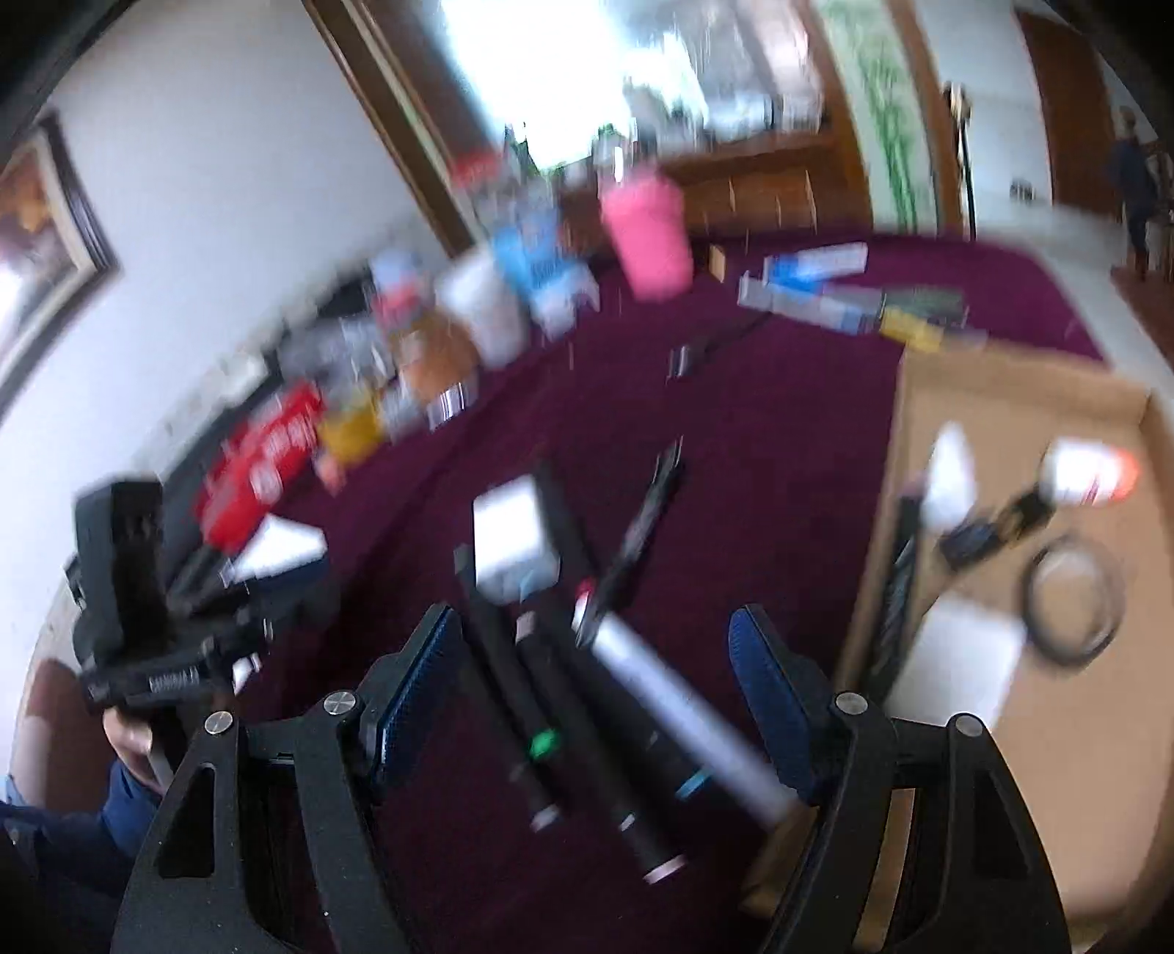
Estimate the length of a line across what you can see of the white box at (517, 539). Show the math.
True size ≈ 4.7 cm
Opposite edges: (474, 553), (550, 530)
Size in pixels = √((550 - 474)² + (553 - 530)²) = 79 px
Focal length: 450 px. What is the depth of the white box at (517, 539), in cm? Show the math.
Distance from the camera = focal length × true size / size in pixels = 450 × 4.7 / 79 = 26.8 cm
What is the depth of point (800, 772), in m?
0.062
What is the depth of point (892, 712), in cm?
11.8
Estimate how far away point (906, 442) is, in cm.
20.0
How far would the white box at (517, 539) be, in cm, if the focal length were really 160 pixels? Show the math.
Distance from the camera = focal length × true size / size in pixels = 160 × 4.7 / 79 = 9.5 cm
